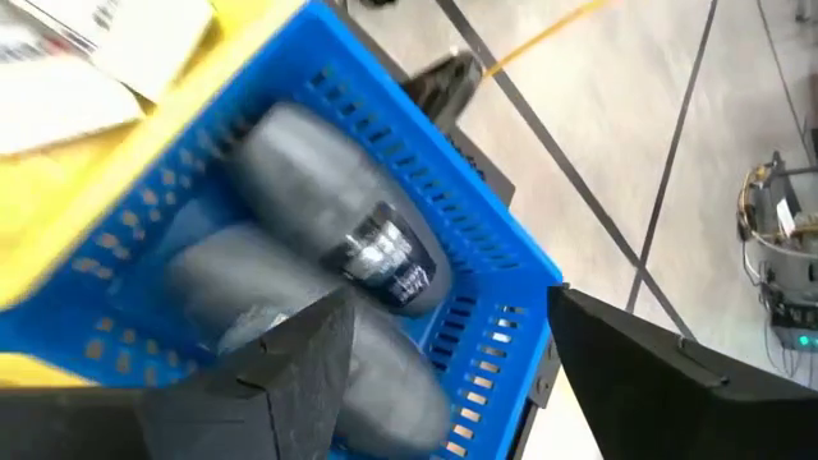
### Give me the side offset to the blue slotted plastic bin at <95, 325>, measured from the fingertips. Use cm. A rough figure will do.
Roughly 10 cm left.

